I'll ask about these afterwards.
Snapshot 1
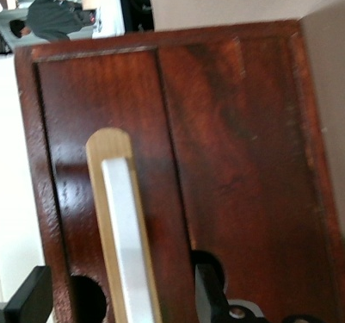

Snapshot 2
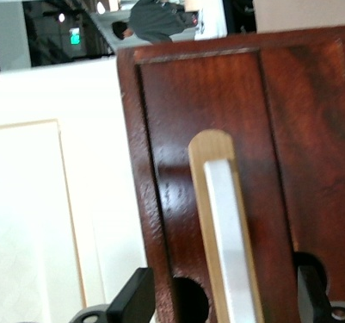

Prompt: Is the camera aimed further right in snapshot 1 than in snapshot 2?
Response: yes

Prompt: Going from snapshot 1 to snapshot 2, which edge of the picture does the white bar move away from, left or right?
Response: left

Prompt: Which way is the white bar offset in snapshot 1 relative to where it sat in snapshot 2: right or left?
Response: left

